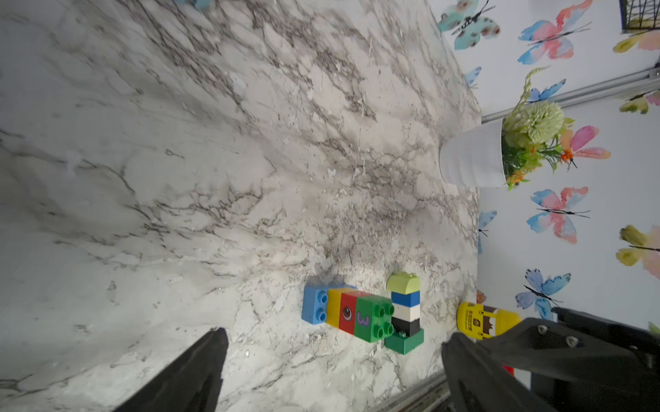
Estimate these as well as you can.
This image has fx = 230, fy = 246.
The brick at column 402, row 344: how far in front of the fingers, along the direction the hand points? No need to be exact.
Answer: Around 15 cm.
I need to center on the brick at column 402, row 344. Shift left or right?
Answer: Right.
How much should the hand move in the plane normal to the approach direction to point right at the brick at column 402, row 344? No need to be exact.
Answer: 10 cm right; 21 cm down.
